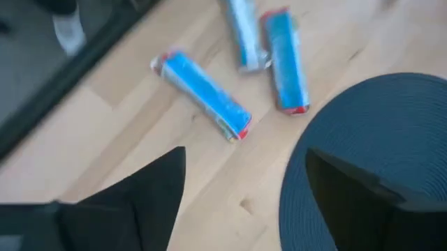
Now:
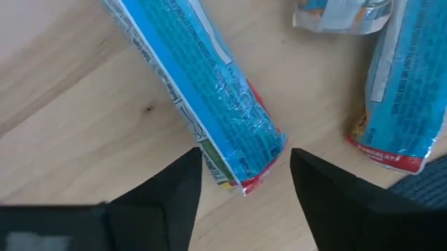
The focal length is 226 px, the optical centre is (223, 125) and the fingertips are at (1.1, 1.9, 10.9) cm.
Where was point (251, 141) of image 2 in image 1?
[237, 116]
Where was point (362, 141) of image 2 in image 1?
[282, 105]
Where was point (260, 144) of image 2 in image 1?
[241, 117]
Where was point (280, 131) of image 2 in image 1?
[247, 111]
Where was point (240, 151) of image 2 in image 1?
[234, 120]
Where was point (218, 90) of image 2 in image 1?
[219, 99]
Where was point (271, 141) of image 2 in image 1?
[245, 115]
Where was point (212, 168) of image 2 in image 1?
[224, 132]
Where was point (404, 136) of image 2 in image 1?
[294, 99]
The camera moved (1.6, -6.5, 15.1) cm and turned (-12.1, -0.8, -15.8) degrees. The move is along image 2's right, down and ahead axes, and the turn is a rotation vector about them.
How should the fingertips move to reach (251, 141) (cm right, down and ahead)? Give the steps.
Same point in image 1: (237, 116)
Lens distortion: small
Corrected for the turn = (237, 116) rotated by (12.1, 0.8, 15.8) degrees = (249, 72)
Disparity in y = 72 - 141 = -69 px
Pixels from centre = 72 - 125 = -53 px
Depth = (focal length * move down - pixels from centre * move ahead) / disparity = (226 * (-6.5) - (-53) * 15.1) / (-69) = (-1469 - (-800.3)) / (-69) = -668.7 / (-69) = 9.7 cm
Right of the camera = (x - centre x) * depth / focal length = (251 - 223) * 9.7 / 226 = 1.2 cm
Down from the camera = (y - centre y) * depth / focal length = (141 - 125) * 9.7 / 226 = 0.7 cm
From the fingertips = (right, down, depth) - fingertips = (1.2, 0.7, 9.7) - (1.1, 1.9, 10.9) = (0.1, -1.2, -1.2) cm
Between the fingers? maybe
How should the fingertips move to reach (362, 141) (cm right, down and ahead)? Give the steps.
Same point in image 1: (282, 105)
Lens distortion: small
Corrected for the turn = (282, 105) rotated by (12.1, 0.8, 15.8) degrees = (297, 74)
Disparity in y = 74 - 141 = -67 px
Pixels from centre = 74 - 125 = -51 px
Depth = (focal length * move down - pixels from centre * move ahead) / disparity = (226 * (-6.5) - (-51) * 15.1) / (-67) = (-1469 - (-770.1)) / (-67) = -698.9 / (-67) = 10.4 cm
Right of the camera = (x - centre x) * depth / focal length = (362 - 223) * 10.4 / 226 = 6.4 cm
Down from the camera = (y - centre y) * depth / focal length = (141 - 125) * 10.4 / 226 = 0.7 cm
From the fingertips = (right, down, depth) - fingertips = (6.4, 0.7, 10.4) - (1.1, 1.9, 10.9) = (5.3, -1.2, -0.5) cm
Between the fingers? no
